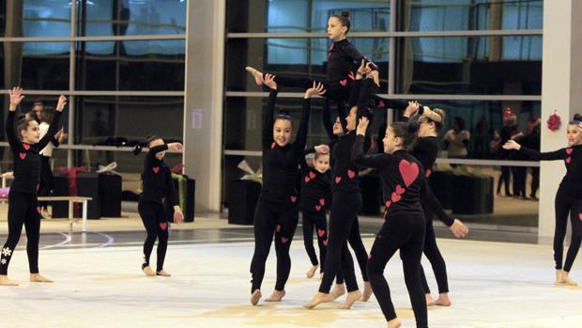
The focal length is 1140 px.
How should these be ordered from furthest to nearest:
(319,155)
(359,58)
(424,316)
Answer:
(319,155)
(359,58)
(424,316)

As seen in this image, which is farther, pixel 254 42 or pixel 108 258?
pixel 254 42

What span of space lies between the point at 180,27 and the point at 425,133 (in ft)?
44.4

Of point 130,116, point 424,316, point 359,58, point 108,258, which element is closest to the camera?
point 424,316

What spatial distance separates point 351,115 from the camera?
32.2 ft

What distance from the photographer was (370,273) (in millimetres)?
8398

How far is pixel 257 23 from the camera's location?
74.1 ft

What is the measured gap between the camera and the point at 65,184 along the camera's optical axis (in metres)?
20.5

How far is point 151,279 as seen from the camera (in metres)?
12.0

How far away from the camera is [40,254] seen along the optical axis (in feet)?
46.1

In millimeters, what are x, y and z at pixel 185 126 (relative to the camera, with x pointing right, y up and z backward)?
(-2087, 742, -22578)

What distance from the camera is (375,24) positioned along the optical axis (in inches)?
838

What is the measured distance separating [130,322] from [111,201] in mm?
12477

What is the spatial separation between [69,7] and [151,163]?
13.2 m

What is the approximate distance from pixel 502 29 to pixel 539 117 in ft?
5.54

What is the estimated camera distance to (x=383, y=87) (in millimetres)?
21125

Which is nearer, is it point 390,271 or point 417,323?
point 417,323

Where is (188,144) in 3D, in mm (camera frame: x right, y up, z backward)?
(-2036, 390, -22625)

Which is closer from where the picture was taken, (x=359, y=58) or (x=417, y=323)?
(x=417, y=323)

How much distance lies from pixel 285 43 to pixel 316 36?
79cm

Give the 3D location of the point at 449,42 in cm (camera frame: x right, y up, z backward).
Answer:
(283, 216, -2042)

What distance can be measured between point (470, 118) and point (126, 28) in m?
7.99

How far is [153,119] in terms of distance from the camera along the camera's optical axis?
23688 millimetres
